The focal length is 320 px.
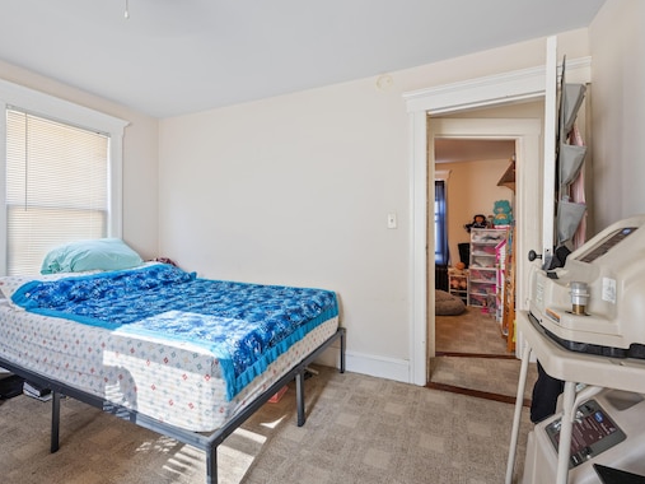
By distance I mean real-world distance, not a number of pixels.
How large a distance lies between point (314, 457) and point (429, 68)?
106 inches

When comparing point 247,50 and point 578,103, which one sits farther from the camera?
point 247,50

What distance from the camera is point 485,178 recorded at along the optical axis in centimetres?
604

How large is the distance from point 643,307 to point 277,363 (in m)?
1.41

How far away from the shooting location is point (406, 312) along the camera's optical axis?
2.57m

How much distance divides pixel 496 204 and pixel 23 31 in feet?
19.0

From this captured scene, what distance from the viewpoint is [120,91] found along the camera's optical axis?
2755 mm

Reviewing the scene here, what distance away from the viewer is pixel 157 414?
1.33m

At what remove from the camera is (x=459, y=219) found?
6244 mm

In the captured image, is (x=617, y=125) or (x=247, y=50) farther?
(x=247, y=50)

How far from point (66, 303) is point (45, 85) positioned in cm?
186

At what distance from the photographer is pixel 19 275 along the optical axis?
2219mm

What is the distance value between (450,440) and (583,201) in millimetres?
1408

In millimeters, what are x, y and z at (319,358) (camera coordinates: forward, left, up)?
(2831, 39, -1028)

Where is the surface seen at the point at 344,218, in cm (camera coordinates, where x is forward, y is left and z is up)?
(275, -16, 20)

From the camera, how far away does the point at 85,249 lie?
2.57 meters

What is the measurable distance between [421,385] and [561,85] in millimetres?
2024

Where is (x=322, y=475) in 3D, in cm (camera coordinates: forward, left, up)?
(151, 1, -110)

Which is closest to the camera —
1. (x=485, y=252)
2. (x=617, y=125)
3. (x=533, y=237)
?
(x=617, y=125)

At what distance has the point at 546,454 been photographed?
1.13 metres

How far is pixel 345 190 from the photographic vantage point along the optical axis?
274 centimetres

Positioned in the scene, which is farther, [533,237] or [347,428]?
[533,237]

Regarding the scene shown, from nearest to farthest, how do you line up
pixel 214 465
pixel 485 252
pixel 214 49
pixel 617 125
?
pixel 214 465
pixel 617 125
pixel 214 49
pixel 485 252
